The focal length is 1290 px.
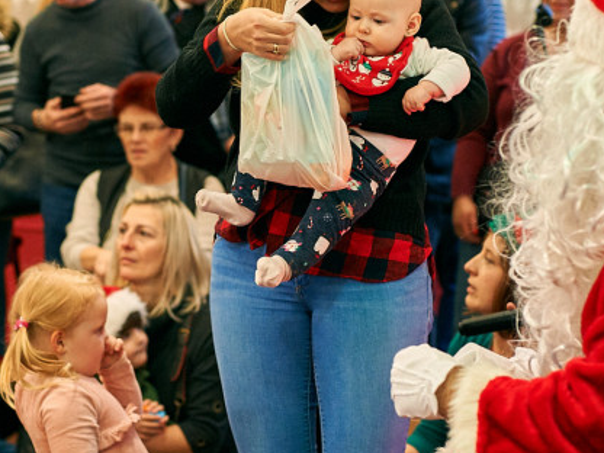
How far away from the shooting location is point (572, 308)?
6.09ft

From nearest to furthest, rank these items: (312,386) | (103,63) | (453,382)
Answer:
(453,382) < (312,386) < (103,63)

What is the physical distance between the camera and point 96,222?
392 cm

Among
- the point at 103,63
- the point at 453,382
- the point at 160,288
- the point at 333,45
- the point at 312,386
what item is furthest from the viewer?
the point at 103,63

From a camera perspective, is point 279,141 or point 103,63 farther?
point 103,63

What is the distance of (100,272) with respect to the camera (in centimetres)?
366

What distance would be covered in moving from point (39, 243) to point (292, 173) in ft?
10.3

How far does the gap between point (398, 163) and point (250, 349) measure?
41cm

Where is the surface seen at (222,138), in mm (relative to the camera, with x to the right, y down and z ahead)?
(-264, -293, 4275)

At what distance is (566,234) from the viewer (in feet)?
5.97

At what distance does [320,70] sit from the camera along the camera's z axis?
6.89ft

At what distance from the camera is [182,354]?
11.0 ft

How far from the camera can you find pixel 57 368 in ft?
8.40

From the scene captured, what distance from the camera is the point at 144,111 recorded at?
3770 millimetres

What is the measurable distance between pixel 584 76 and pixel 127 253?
1880 mm

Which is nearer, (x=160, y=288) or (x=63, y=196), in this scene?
(x=160, y=288)

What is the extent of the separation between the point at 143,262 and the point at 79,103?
33.8 inches

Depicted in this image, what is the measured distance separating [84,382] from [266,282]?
2.19ft

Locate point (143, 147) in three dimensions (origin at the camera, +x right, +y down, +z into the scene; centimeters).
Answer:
(-47, -23, 378)

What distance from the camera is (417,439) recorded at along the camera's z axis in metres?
2.93

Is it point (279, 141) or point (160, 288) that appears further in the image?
point (160, 288)

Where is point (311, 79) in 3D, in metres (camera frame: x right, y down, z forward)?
(0.02, -0.24, 2.09)

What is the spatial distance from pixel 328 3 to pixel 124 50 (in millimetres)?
2019
